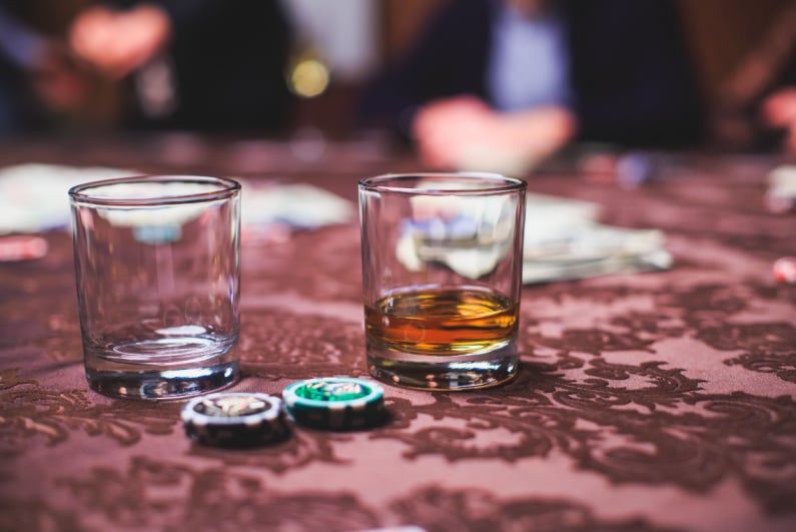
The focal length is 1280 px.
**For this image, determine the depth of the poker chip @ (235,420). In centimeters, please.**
About 47.5 cm.

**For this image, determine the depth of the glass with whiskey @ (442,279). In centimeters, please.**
About 56.8 cm.

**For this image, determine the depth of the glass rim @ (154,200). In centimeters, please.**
About 51.5 cm.

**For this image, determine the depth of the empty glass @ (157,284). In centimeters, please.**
About 58.4 cm.

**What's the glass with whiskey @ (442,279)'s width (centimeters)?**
About 6.8 cm.

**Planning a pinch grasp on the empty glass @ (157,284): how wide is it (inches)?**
About 2.7 in.

